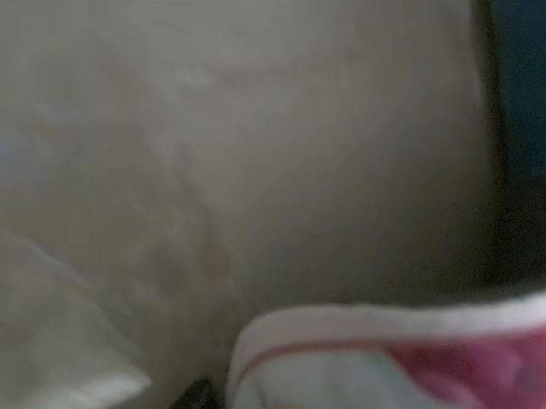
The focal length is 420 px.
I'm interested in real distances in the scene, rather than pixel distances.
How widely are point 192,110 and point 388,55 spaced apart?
38 mm

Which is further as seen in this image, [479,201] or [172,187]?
[479,201]

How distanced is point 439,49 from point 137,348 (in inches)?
3.11

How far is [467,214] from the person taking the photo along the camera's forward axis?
0.10 meters

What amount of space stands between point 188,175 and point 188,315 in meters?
0.03

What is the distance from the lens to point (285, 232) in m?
0.09

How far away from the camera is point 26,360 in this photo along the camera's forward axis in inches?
3.07

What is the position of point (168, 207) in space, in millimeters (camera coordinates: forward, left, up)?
(78, 16, 0)

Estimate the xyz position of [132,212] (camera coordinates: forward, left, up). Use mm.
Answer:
(76, 21, -1)

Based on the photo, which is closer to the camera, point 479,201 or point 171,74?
point 171,74

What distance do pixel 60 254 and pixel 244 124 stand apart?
0.109 ft

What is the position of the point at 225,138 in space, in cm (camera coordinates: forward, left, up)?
(7.7, 0.7, 1.1)

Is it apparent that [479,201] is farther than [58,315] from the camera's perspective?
Yes

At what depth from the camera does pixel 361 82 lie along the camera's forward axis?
0.265ft

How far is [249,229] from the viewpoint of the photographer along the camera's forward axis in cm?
8.4

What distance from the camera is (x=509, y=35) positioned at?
3.14 inches

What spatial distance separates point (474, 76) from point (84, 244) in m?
0.08

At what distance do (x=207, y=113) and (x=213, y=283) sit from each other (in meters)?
0.03

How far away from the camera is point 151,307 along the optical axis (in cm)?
8.2

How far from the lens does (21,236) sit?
0.238ft

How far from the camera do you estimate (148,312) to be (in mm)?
83
